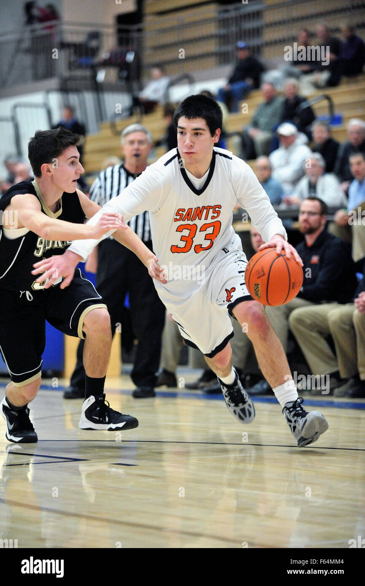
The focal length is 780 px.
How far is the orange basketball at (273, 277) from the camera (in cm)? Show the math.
Edge pixels: (273, 248), (273, 306)
Real size: about 30.0 cm
Size in pixels = 306 - 248 = 58 px
Distance from the camera = focal length * real size / size in pixels = 780 * 30.0 / 58 = 403.4 cm
